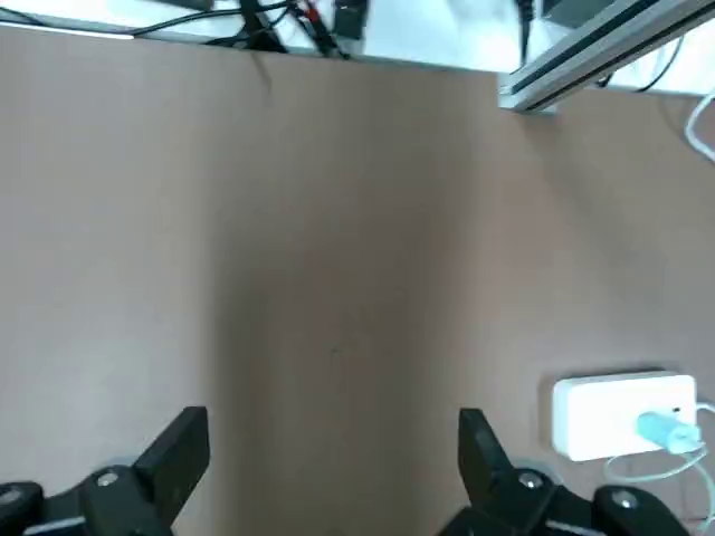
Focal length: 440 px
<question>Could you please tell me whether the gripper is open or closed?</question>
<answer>The gripper is open.</answer>
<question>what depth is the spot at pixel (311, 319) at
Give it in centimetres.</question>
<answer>About 44.0 centimeters.</answer>
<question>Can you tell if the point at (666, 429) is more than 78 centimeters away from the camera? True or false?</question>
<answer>False.</answer>
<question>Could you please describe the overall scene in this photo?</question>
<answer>A plain brownish surface fills most of the view, with two black gripper fingers reaching in from the bottom edge. On the right is a white box-shaped item with a pale plug and white cord. Along the top are dark cables and part of a metal bar against a bright background.</answer>
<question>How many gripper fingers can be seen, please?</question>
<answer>Two fingers</answer>
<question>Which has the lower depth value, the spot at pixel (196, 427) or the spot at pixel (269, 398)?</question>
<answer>The spot at pixel (196, 427).</answer>
